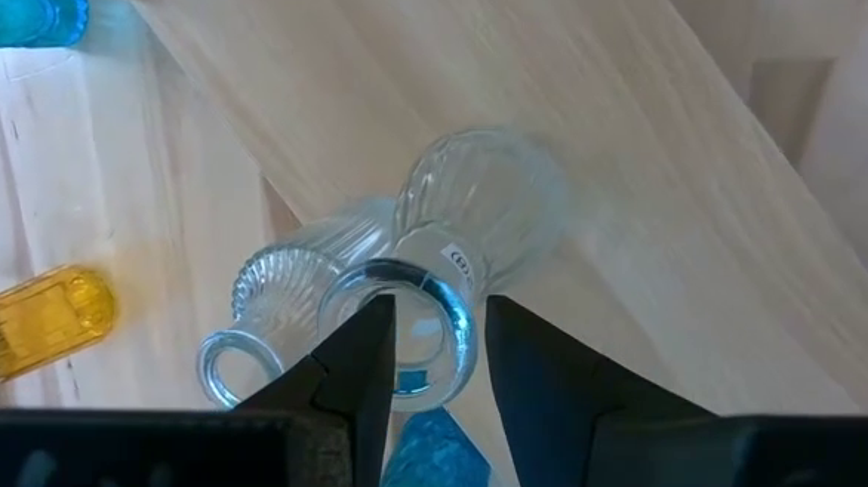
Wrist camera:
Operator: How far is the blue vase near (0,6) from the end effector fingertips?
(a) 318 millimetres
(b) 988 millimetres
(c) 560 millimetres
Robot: (a)
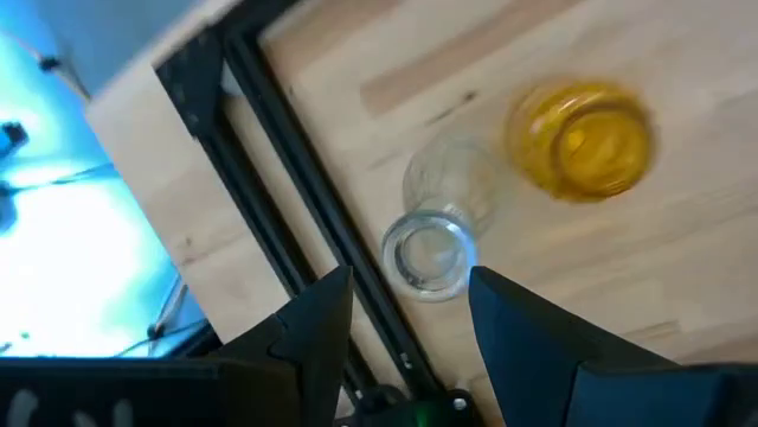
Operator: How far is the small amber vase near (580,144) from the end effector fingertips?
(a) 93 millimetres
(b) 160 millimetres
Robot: (a)
